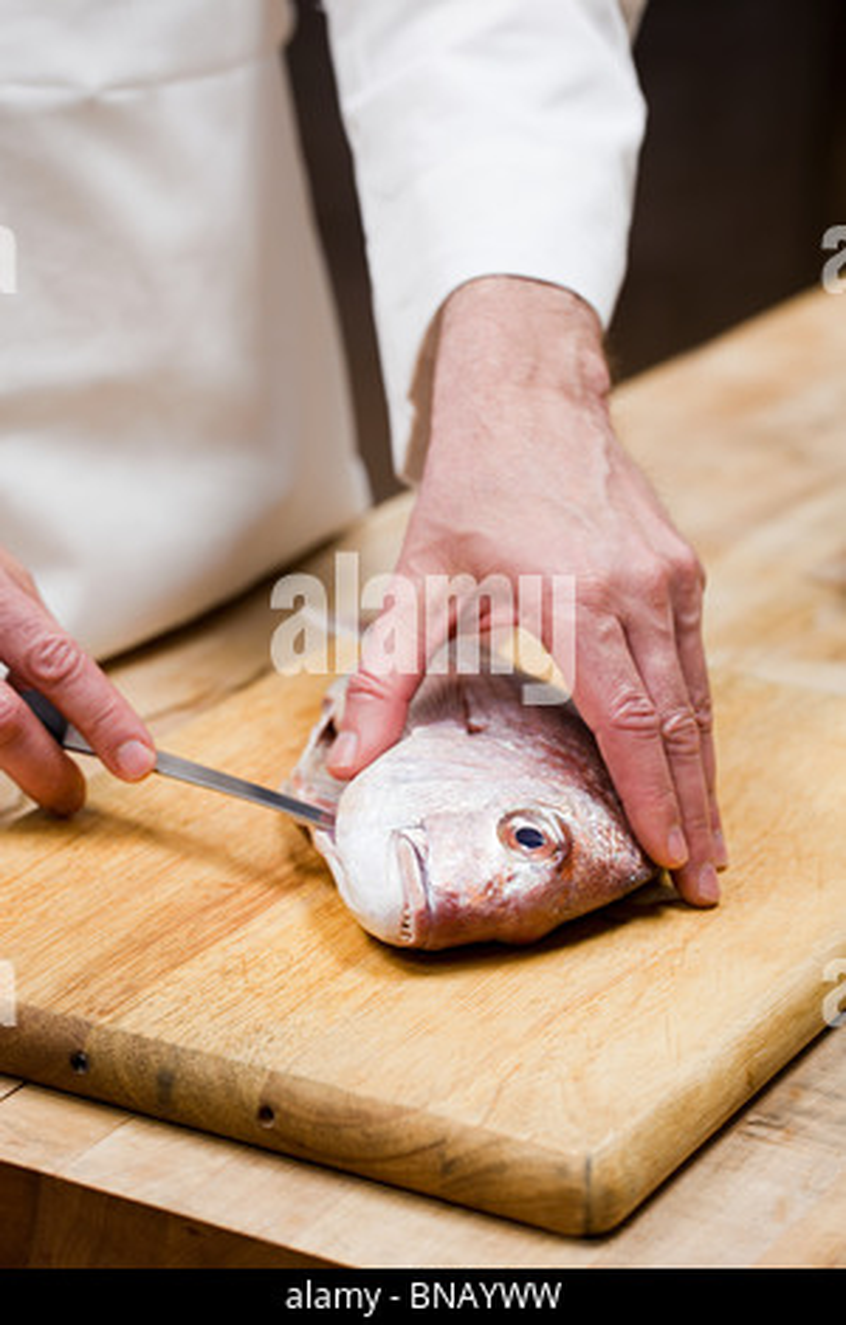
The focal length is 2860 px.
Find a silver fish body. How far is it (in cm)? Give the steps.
Position in the image: (472, 818)
Edge pixels: (289, 785), (630, 833)
Span in pixels = √((630 − 289)² + (833 − 785)²) = 344 px
Real span ≈ 11.2 cm
Distance from the camera = focal length × real span ÷ span in pixels = 2860 × 11.2 ÷ 344 = 93.1 cm
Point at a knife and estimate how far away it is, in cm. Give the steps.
Position in the image: (184, 771)
Edge pixels: (21, 697), (334, 824)
Span in pixels = √((334 − 21)² + (824 − 697)²) = 338 px
Real span ≈ 11.8 cm
Distance from the camera = focal length × real span ÷ span in pixels = 2860 × 11.8 ÷ 338 = 99.8 cm
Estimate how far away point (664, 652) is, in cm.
96.6
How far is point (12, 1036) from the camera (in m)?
0.888
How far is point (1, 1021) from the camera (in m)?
0.891
